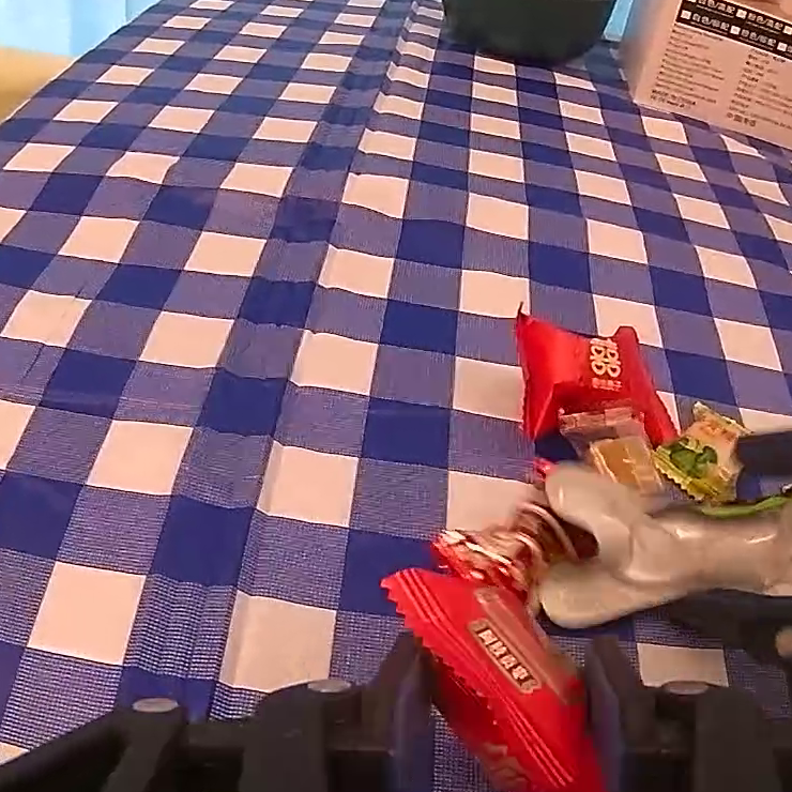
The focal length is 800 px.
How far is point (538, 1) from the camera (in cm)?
46.8
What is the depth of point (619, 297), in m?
0.330
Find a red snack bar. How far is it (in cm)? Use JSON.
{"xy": [512, 700], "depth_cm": 13.3}
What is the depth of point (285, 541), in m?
0.215
